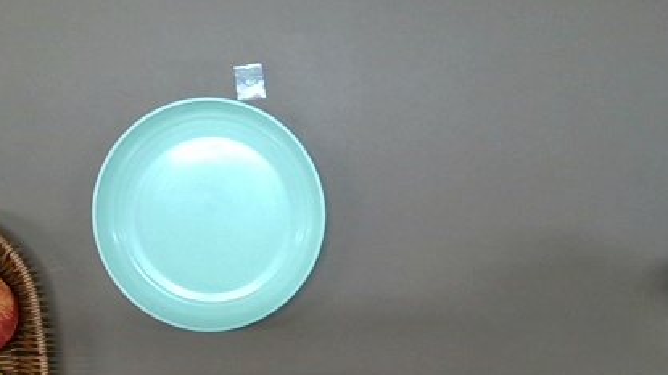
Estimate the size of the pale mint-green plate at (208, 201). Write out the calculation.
True size ≈ 19.8 cm
Opposite edges: (208, 98), (208, 330)
Size in the image = 330 - 98 = 232 px
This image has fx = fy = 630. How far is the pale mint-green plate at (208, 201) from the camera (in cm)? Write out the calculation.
Distance = focal length · true size / size in the image = 630 · 19.8 / 232 = 53.8 cm
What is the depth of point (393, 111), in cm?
53.5
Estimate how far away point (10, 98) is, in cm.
55.0
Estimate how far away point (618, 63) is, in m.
0.520
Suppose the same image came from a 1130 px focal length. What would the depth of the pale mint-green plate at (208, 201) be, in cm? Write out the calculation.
Distance = focal length · true size / size in the image = 1130 · 19.8 / 232 = 96.4 cm
